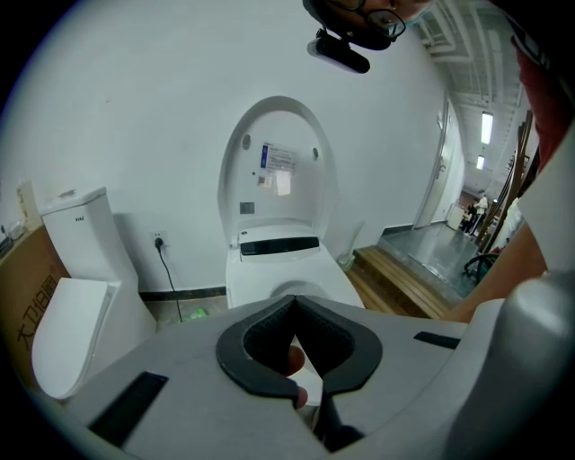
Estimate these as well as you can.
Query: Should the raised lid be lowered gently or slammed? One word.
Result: Gently
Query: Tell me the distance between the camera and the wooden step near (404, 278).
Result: It's 815 mm away.
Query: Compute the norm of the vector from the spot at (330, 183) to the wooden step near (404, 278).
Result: Just about 947 mm.
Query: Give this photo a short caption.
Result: Gripper facing two white toilets
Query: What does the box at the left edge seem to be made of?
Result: It seems to be made of brown cardboard.
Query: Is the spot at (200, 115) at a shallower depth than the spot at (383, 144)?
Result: yep
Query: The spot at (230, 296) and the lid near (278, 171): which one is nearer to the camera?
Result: The spot at (230, 296), I think.
